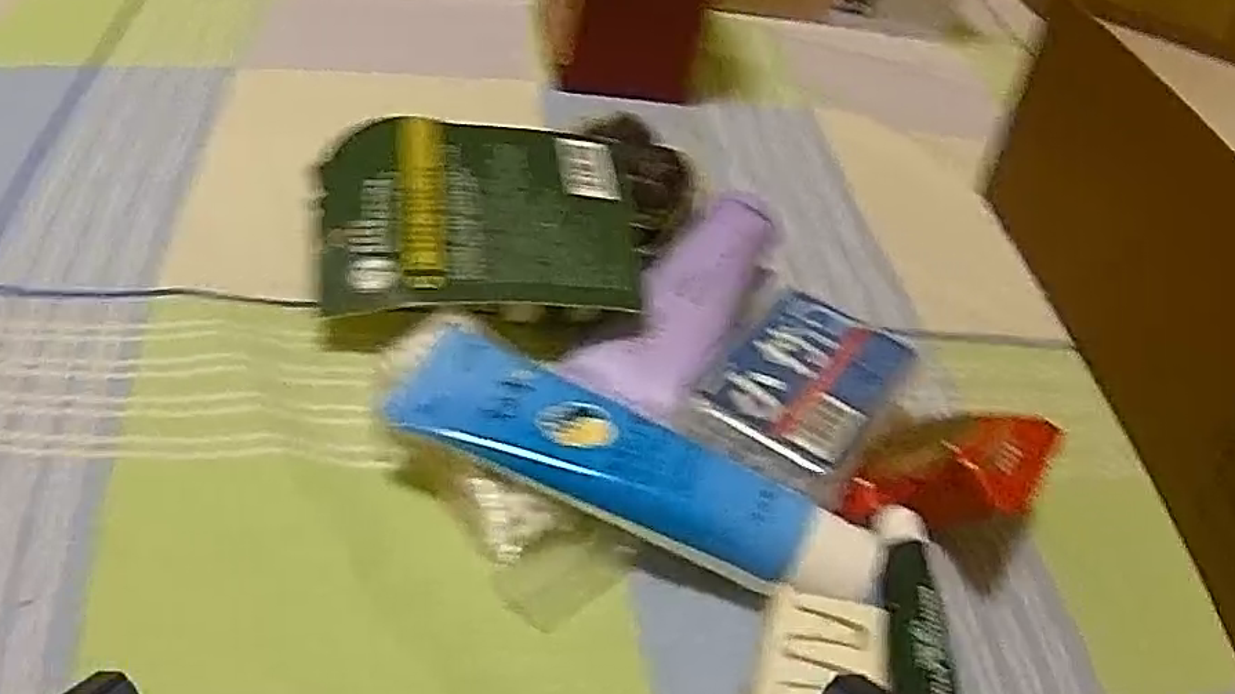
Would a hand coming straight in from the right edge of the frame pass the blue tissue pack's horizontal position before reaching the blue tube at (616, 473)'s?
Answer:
yes
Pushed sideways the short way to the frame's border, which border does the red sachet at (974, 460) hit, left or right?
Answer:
right
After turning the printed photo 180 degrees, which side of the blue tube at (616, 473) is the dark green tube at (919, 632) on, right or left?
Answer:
left
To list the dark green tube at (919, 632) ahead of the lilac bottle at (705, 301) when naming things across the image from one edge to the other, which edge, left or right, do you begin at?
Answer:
right
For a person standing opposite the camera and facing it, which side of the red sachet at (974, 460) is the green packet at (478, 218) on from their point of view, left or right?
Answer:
right
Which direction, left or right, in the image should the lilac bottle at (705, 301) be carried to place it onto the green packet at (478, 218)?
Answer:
left
